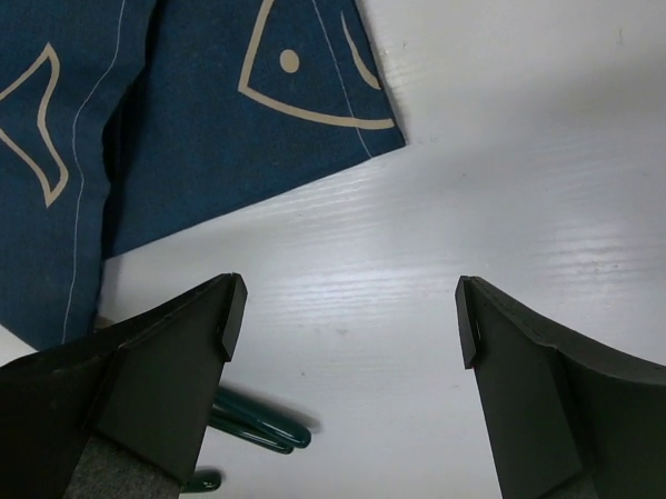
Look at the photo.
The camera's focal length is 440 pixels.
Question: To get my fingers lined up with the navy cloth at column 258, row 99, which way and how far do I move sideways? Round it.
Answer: Left 5 cm

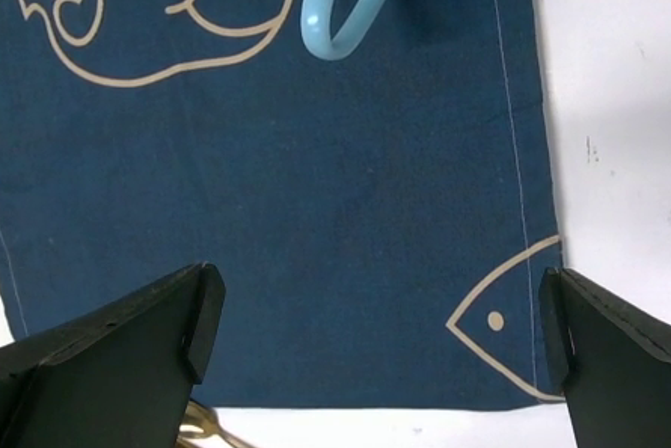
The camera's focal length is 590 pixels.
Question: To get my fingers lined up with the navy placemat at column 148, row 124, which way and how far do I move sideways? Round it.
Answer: Left 17 cm

